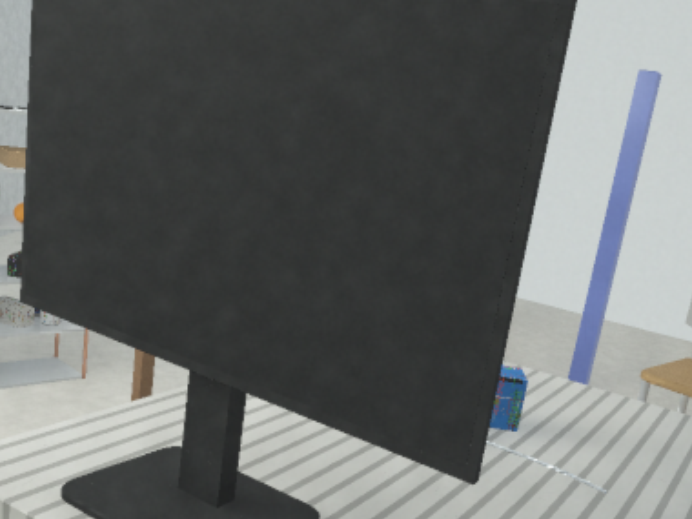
Input: Range to the spot at (x=543, y=386)? Answer in millimeters.
Output: around 1353 mm
Input: Checking: how far is the spot at (x=106, y=244) from my camera right now? Answer in millimeters.
Output: around 808 mm
Input: Can you tell how far the spot at (x=197, y=427) is from the camera? Answer in millimeters.
Output: around 766 mm
Input: Distance to the spot at (x=97, y=474) exceeds distance to the monitor at (x=284, y=215) by how much? Answer in millimeters.
Output: around 120 mm
Input: depth from camera for the spot at (x=301, y=512)
Answer in millimeters.
Output: around 772 mm
Input: Which one is more in the foreground, the spot at (x=177, y=410) or the spot at (x=141, y=361)?
Output: the spot at (x=177, y=410)
